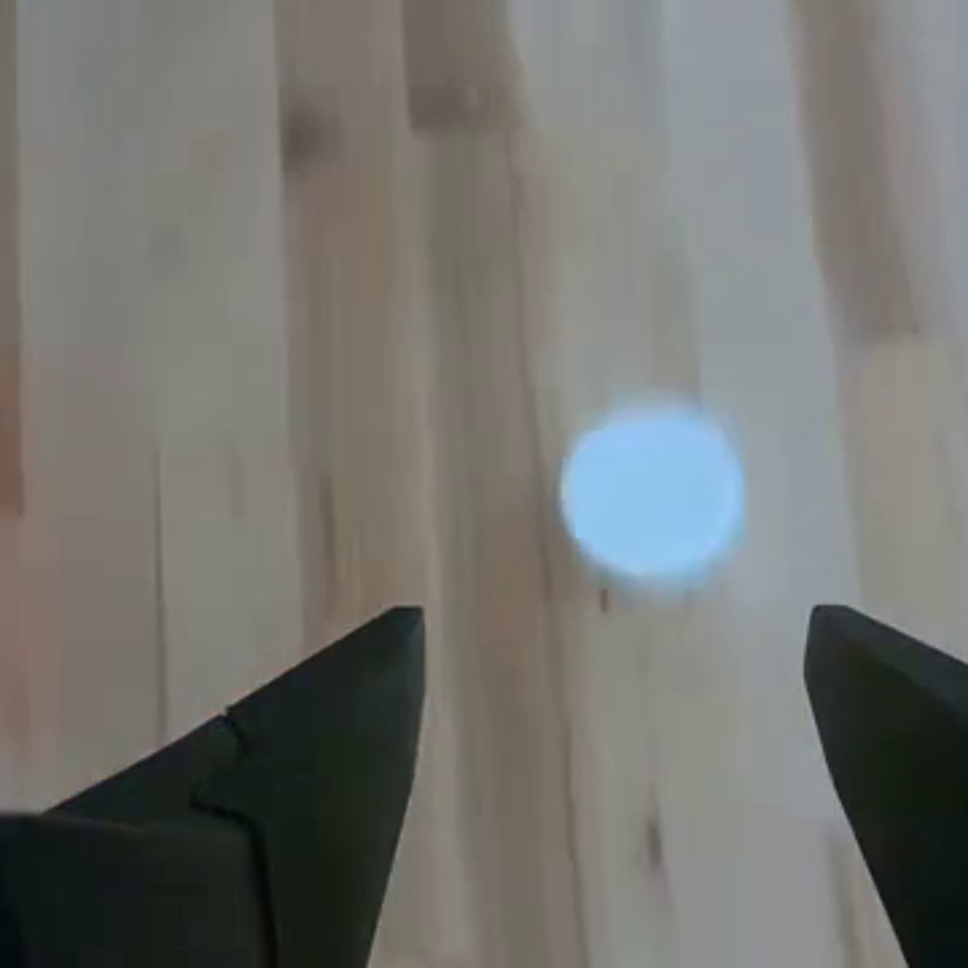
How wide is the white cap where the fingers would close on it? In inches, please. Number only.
1.7

